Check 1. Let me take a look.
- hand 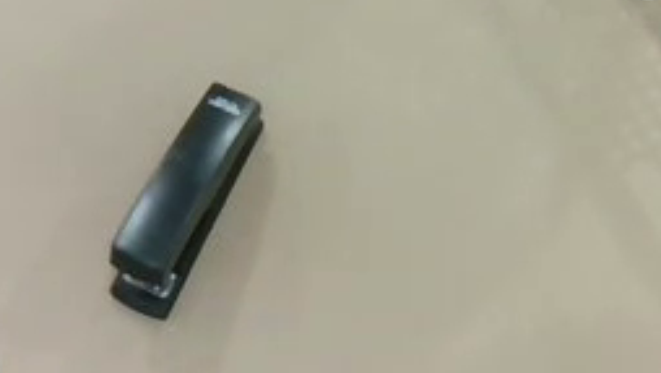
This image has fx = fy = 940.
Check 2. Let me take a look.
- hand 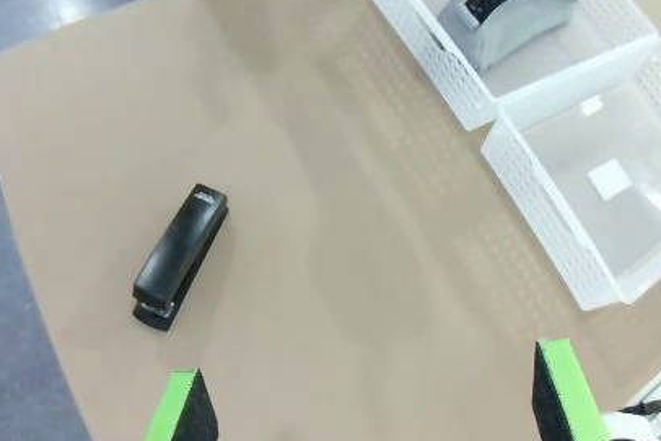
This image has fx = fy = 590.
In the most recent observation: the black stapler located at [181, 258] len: 0.119 m
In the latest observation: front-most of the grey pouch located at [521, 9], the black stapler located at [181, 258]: the black stapler
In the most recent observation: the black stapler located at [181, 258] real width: 0.036 m
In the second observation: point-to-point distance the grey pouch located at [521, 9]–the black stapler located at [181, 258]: 0.447 m
